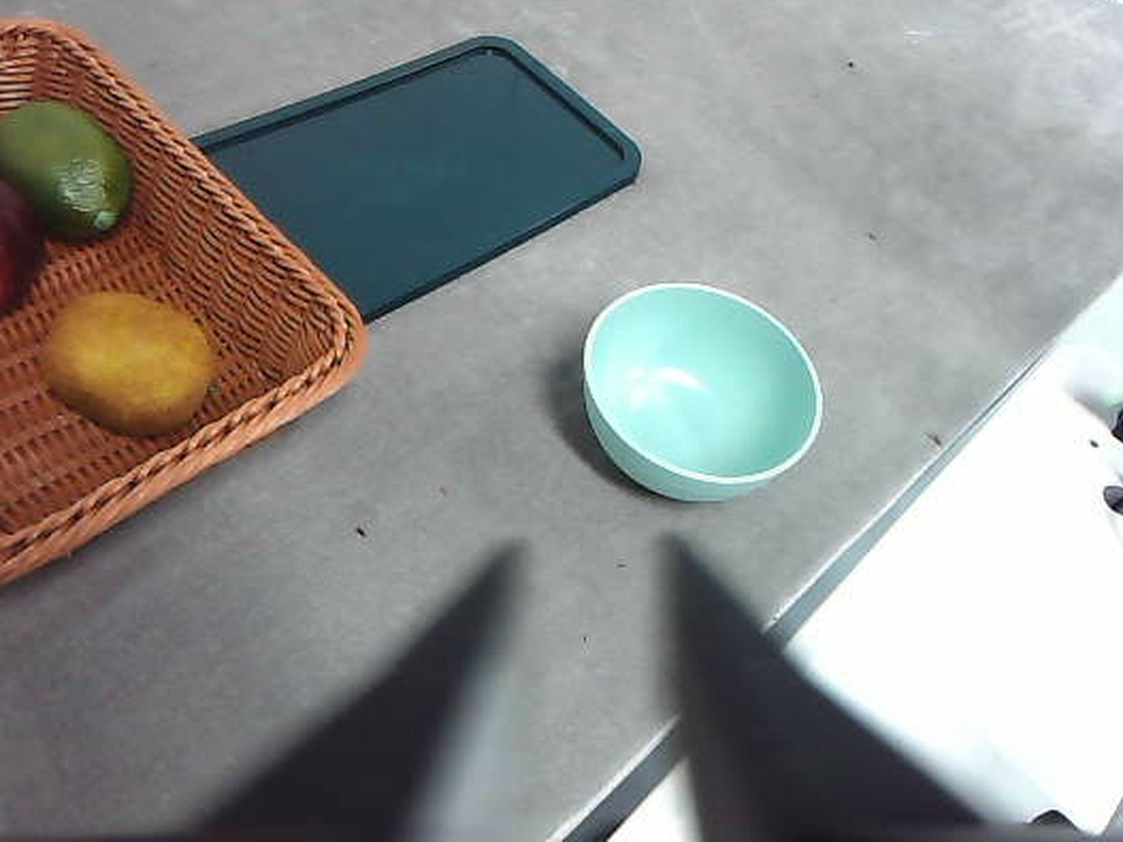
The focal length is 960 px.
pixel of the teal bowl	[702, 391]
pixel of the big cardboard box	No big cardboard box in this image.
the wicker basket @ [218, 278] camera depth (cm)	48
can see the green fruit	Yes.
